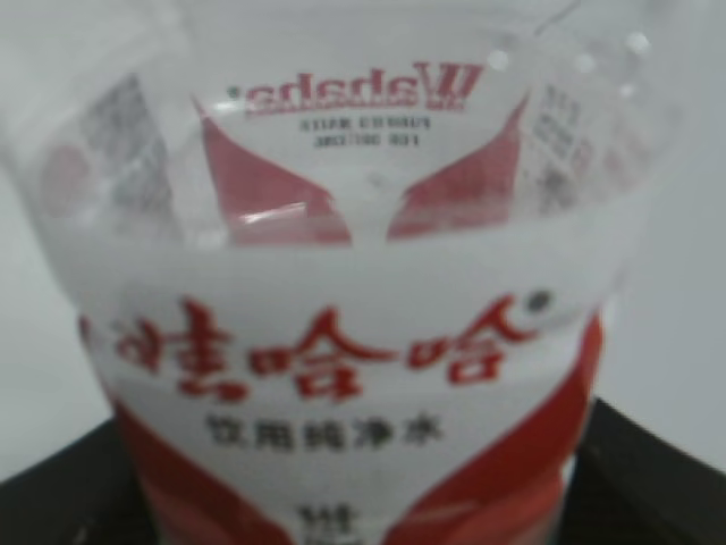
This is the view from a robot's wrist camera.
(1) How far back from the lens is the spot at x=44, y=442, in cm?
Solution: 23.5 cm.
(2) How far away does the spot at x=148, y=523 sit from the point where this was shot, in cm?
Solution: 7.5 cm.
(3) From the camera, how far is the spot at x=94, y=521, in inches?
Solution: 2.4 in.
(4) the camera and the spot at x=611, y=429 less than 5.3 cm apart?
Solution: No.
